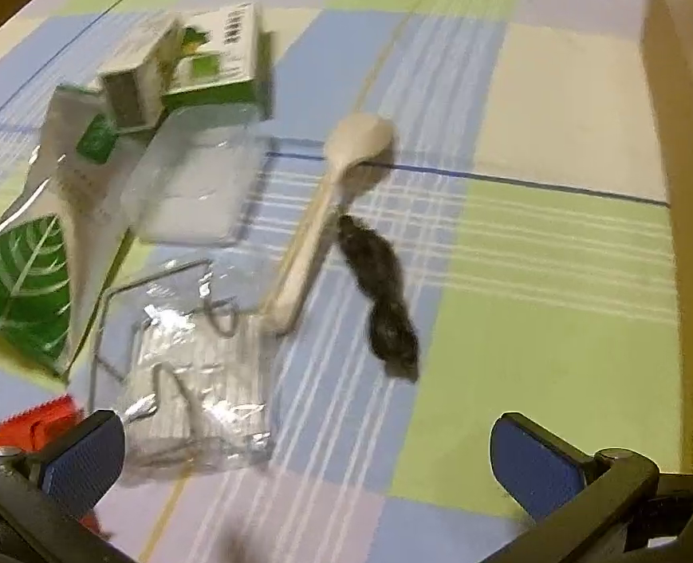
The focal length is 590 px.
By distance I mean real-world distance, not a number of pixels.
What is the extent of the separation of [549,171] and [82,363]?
255 mm

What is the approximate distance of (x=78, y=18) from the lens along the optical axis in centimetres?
49.7

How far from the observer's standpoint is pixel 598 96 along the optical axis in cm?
34.2

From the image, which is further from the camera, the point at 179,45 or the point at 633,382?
the point at 179,45

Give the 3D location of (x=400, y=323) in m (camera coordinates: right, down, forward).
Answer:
(0.022, 0.017, 0.245)

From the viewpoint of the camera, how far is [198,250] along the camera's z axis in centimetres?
29.4

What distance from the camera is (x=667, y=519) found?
81mm

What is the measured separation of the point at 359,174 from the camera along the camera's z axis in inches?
12.50

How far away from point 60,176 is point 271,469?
17.4 cm

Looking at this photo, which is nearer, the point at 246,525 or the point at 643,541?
the point at 643,541

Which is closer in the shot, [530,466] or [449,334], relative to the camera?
[530,466]

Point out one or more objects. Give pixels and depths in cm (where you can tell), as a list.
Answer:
- white spoon (333, 203): 29.1 cm
- red packet (34, 420): 22.0 cm
- black cable (381, 299)

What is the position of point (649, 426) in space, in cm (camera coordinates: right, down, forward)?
(12.1, 5.7, 21.1)

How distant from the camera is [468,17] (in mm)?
416

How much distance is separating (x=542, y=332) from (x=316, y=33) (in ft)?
0.949

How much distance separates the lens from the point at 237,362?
243 mm

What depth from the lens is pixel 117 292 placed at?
279mm

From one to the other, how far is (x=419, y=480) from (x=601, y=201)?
0.572ft
